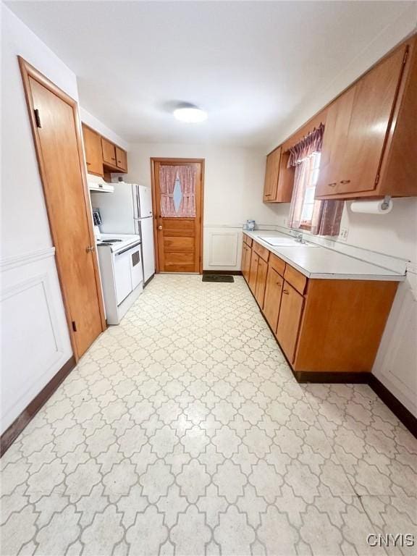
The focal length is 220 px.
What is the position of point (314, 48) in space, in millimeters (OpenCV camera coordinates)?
(703, -1524, 1444)

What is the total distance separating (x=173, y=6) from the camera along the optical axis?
116 centimetres

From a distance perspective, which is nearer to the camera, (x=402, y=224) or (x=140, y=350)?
(x=402, y=224)

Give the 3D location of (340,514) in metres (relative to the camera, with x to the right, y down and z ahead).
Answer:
(0.61, 1.09, 1.00)

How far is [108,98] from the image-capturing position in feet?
7.18

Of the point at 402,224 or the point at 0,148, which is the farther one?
the point at 402,224

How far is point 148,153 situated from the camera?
148 inches

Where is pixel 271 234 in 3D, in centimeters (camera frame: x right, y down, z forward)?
(100, -69, 346)

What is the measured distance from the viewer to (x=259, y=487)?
1090 mm

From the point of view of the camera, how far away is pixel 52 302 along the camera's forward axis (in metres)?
1.60

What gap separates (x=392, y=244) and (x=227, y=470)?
1.79 meters

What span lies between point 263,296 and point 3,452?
7.94ft

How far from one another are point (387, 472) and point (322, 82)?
9.07 ft

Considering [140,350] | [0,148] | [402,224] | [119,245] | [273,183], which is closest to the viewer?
[0,148]

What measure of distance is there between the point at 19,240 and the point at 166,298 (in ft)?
6.72

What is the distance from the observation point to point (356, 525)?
963mm

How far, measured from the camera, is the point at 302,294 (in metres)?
1.61

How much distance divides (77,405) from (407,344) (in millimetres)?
2275

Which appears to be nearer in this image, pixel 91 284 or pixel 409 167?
pixel 409 167

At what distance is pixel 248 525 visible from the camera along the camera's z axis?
0.96m

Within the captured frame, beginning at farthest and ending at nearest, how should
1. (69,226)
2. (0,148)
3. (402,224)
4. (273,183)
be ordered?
(273,183)
(69,226)
(402,224)
(0,148)

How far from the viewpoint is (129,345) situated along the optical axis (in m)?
2.15

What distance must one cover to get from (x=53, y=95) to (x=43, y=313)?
5.06 feet
